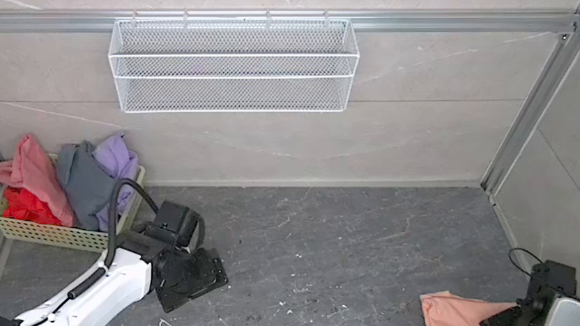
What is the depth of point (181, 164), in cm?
122.3
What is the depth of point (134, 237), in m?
0.671
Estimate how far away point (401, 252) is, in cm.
110.7
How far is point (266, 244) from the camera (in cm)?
111.8
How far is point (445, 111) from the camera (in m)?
1.107
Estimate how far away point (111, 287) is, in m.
0.583
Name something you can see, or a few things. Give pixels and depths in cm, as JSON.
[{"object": "pink t-shirt", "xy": [29, 169], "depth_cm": 106.7}, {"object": "green plastic laundry basket", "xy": [65, 235], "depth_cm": 106.5}, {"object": "red t-shirt", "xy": [18, 203], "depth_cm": 101.1}]
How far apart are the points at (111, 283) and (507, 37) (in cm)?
89.6
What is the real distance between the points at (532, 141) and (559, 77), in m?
0.162
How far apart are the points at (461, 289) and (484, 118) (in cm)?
38.8
